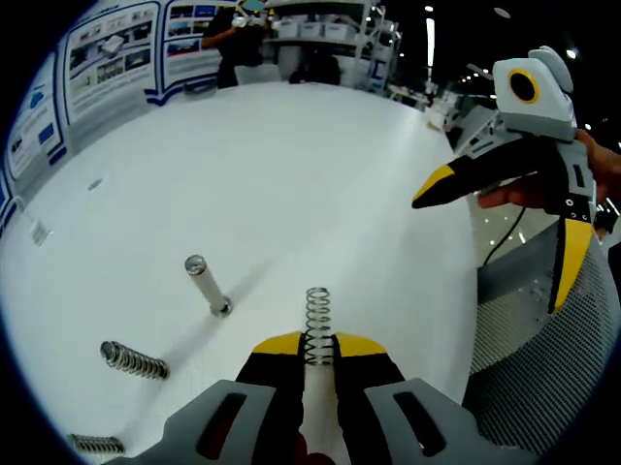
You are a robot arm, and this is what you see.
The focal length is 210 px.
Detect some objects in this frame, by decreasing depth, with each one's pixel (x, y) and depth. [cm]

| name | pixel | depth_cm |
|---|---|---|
| gray mesh chair | [264, 73] | 108.2 |
| silver metal rod | [196, 266] | 9.1 |

